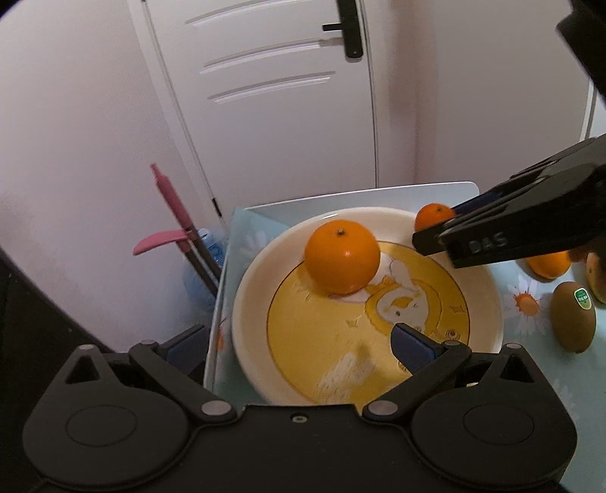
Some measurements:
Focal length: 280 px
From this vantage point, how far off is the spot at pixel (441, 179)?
94.7 cm
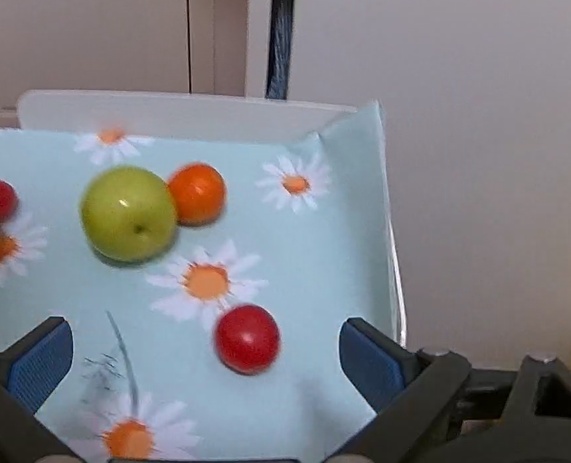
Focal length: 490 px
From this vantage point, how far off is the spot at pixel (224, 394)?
23.1 cm
